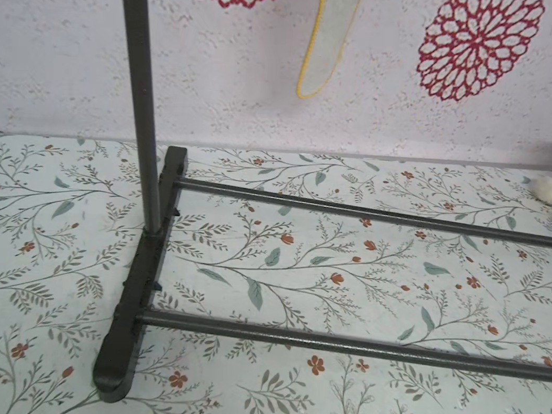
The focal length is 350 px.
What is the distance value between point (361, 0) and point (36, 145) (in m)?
0.469

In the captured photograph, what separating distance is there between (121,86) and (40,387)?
38.6 centimetres

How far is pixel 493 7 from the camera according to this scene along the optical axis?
505 mm

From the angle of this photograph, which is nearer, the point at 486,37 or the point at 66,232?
the point at 66,232

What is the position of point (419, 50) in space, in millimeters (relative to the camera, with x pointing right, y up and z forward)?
(200, 204, 530)

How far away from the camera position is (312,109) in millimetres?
567

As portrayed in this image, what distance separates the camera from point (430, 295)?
1.316 feet

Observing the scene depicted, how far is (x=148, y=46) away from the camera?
259mm

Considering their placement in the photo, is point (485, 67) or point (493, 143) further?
point (493, 143)

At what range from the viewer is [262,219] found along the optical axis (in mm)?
446

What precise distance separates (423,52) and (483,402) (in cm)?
42.8

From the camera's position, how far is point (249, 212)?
451mm

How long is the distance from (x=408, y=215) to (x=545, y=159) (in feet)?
1.252

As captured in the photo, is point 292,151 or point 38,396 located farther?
point 292,151

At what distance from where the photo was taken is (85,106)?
1.712ft

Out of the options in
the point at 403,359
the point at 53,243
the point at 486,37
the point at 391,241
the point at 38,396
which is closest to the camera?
the point at 38,396

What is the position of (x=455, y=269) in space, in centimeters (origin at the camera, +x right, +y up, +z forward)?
(21.6, -7.3, 43.7)

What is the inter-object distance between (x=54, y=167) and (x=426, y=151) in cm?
58.0

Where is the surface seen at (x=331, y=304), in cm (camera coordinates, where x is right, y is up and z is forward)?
(5.7, -9.9, 37.3)

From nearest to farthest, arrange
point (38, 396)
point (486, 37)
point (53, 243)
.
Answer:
point (38, 396) < point (53, 243) < point (486, 37)

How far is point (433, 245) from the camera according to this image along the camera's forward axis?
0.460 m

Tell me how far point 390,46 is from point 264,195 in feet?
0.875

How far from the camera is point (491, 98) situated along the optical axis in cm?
59.0
